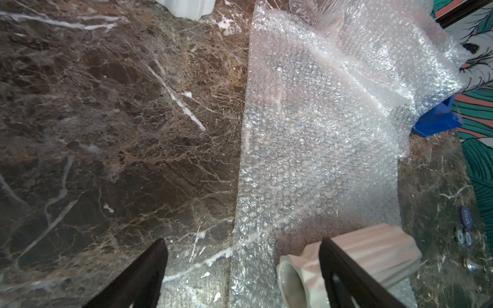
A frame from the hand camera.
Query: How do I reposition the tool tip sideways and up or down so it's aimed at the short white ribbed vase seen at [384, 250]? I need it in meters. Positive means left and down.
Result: -0.158, 0.093
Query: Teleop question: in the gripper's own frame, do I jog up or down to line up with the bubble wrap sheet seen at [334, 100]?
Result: up
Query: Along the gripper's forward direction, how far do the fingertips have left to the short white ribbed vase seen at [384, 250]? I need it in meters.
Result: 0.061
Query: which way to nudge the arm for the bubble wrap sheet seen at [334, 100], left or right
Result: right
